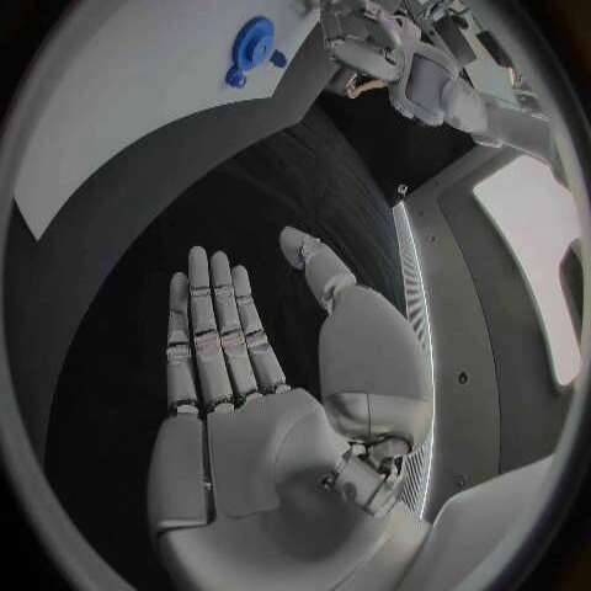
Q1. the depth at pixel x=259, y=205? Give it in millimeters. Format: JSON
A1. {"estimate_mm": 732}

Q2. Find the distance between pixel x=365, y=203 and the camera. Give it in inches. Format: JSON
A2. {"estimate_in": 68.3}

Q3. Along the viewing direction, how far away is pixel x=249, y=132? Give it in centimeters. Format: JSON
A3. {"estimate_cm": 31.2}

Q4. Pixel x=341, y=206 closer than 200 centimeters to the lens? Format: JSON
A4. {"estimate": true}

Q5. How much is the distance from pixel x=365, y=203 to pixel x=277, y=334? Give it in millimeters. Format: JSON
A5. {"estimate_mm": 1762}

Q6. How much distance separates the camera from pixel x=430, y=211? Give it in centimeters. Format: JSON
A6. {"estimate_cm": 225.6}

